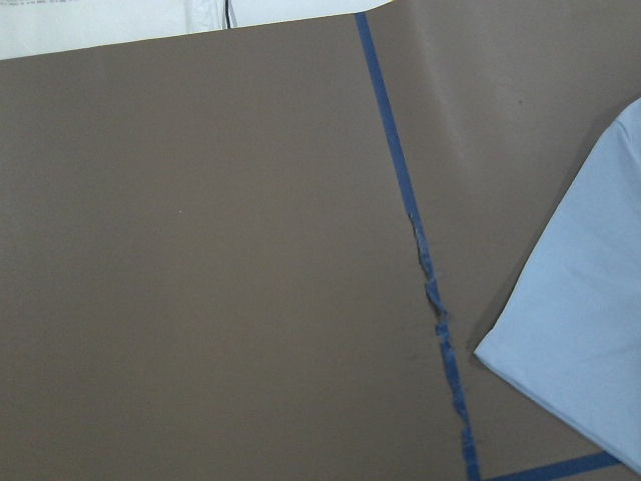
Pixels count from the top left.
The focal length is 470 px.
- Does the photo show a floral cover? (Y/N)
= N
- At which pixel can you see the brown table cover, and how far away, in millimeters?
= column 199, row 260, 357 mm
